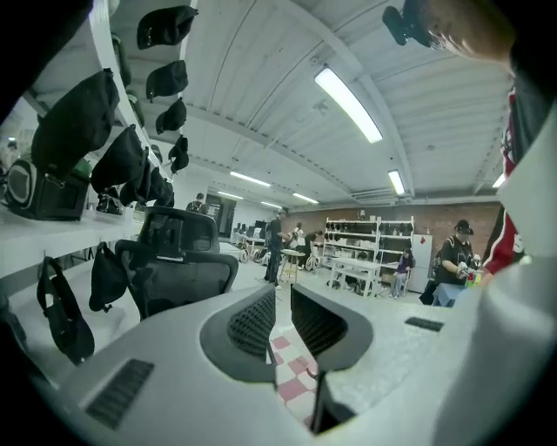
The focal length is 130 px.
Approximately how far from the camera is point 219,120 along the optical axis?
177.6 centimetres

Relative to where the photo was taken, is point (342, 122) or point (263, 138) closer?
point (342, 122)

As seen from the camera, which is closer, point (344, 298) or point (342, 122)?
point (342, 122)

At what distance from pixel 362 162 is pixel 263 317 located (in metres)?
3.278

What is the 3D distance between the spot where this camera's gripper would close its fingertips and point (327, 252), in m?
5.020

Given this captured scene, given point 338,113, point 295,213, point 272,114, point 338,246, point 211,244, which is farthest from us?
point 295,213

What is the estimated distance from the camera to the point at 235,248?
6.720 feet

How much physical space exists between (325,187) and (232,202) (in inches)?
125.57

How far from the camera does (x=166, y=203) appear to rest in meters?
0.853

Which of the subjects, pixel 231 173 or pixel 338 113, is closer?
pixel 338 113

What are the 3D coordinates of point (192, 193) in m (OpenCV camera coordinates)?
(-2.815, -0.851, 3.711)

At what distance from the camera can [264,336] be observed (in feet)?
0.276

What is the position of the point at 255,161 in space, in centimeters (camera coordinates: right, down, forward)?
(-66.1, -153.6, 323.0)

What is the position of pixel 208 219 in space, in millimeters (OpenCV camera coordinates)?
(-278, -5, 468)

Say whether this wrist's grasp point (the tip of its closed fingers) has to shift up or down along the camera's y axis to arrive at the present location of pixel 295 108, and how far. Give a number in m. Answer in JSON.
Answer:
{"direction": "up", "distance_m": 1.663}

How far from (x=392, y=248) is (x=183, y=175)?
6.626m

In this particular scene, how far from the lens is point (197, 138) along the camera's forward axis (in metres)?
2.360

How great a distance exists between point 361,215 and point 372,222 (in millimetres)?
465

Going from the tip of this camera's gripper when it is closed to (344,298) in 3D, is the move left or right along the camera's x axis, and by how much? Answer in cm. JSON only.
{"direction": "right", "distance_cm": 116.3}

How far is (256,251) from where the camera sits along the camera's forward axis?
4060 millimetres

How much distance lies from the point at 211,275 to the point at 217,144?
122.65 inches

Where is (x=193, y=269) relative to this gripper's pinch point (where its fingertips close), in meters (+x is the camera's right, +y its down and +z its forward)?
(-0.337, 0.133, 0.317)

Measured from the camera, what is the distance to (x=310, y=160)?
2.895m

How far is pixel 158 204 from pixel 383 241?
185.56 inches

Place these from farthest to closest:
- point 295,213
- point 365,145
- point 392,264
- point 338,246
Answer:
point 295,213, point 338,246, point 392,264, point 365,145

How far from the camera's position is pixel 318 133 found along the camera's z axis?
198.3 cm

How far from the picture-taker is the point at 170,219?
0.366 meters
